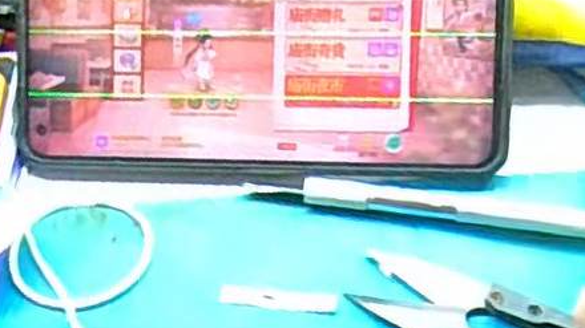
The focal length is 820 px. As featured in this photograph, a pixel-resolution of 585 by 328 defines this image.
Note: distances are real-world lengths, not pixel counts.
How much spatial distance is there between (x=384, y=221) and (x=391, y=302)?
28 mm

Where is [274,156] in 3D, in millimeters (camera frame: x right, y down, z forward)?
(-6, -3, 261)

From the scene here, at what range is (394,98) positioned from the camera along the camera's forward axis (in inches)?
10.11

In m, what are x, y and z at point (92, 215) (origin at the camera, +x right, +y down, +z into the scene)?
(-0.064, 0.016, 0.259)

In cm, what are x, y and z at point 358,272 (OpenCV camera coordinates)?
(1.9, 3.2, 24.0)

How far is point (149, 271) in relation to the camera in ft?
0.806

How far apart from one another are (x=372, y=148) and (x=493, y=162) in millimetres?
38

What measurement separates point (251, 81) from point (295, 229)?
0.049 meters

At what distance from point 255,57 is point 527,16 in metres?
0.088

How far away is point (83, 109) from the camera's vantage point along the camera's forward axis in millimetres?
265

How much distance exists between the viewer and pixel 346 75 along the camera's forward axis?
0.847 ft

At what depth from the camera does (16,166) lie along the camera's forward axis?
0.868ft

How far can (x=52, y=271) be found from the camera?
0.245 metres

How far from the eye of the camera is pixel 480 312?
0.228m

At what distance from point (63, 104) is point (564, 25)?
0.163m

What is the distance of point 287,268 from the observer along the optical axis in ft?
0.798

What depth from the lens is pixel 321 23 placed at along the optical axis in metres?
0.257

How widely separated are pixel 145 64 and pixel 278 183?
5.8cm
